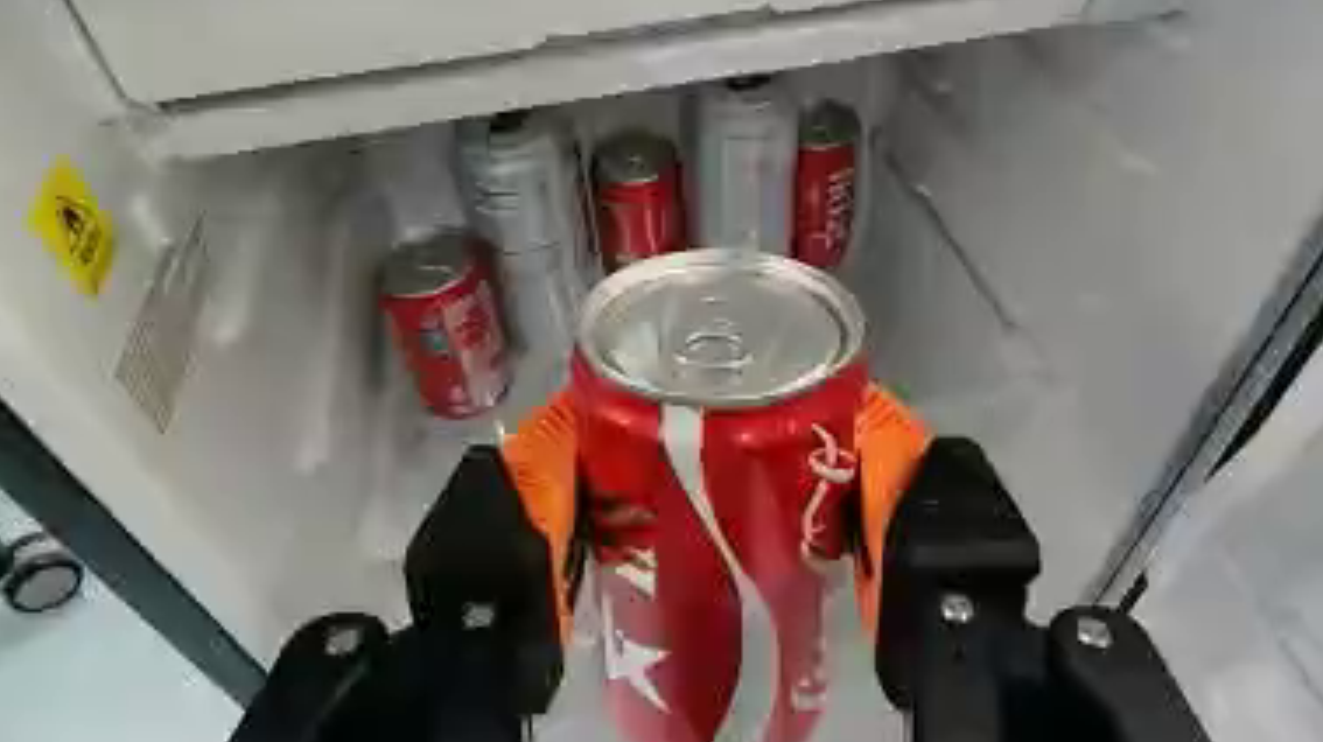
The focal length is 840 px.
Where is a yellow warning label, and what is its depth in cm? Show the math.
Position in the image: (68, 218)
Edge pixels: (43, 183), (108, 270)
Size in the image = sqrt((108 - 43)^2 + (270 - 183)^2) = 109 px
Real size ≈ 3.0 cm
Distance = focal length * real size / size in the image = 840 * 3.0 / 109 = 23.1 cm
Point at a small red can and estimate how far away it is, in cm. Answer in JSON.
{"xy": [442, 299], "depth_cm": 42.2}
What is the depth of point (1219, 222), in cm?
34.6
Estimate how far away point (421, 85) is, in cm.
28.3
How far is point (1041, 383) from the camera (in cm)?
49.6
